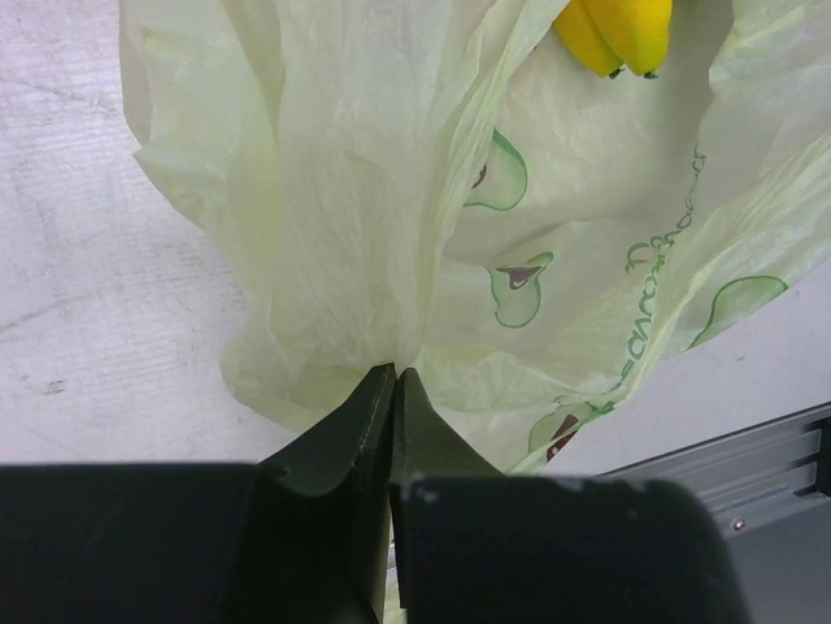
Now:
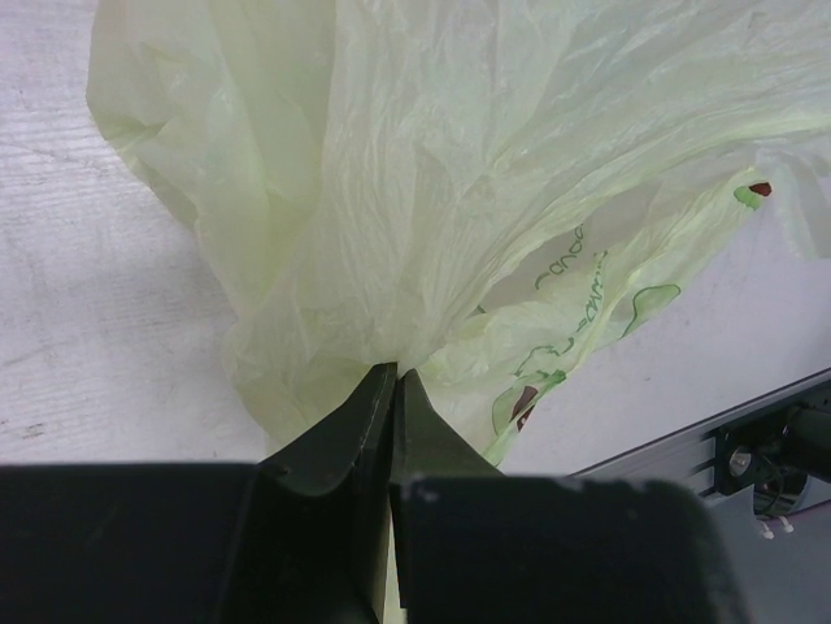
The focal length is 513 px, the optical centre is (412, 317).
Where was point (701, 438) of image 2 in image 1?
[803, 430]
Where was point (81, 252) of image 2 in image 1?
[91, 201]
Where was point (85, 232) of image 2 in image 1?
[94, 178]
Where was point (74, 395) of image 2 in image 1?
[92, 353]
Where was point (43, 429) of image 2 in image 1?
[63, 386]
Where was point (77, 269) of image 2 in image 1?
[88, 219]
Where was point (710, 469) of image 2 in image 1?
[812, 466]
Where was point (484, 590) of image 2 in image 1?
on the gripper
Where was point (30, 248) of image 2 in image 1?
[39, 196]
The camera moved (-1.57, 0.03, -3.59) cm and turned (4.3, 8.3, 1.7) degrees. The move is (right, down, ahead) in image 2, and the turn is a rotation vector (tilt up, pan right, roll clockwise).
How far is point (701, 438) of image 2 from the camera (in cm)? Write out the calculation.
Same point in image 1: (803, 430)
Lens distortion: small
With the camera's turn undone = (803, 430) rotated by (-4.3, -8.3, -1.7) degrees = (705, 449)
Disparity in y = 449 - 438 = 11 px
Pixels from centre = 449 - 317 = 132 px
Depth = (focal length × move down - pixels from centre × move ahead) / disparity = (513 × 0.03 - 132 × (-3.59)) / 11 = (15.39 - (-473.88)) / 11 = 489.27 / 11 = 44.5 cm
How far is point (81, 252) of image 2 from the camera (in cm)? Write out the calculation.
Same point in image 1: (91, 201)
Lens distortion: small
With the camera's turn undone = (91, 201) rotated by (-4.3, -8.3, -1.7) degrees = (-21, 242)
Disparity in x = -21 - 81 = -102 px
Pixels from centre = -21 - 412 = -433 px
Depth = (focal length × move right - pixels from centre × move ahead) / disparity = (513 × (-1.57) - (-433) × (-3.59)) / (-102) = (-805.41 - 1554.47) / (-102) = -2359.88 / (-102) = 23.1 cm
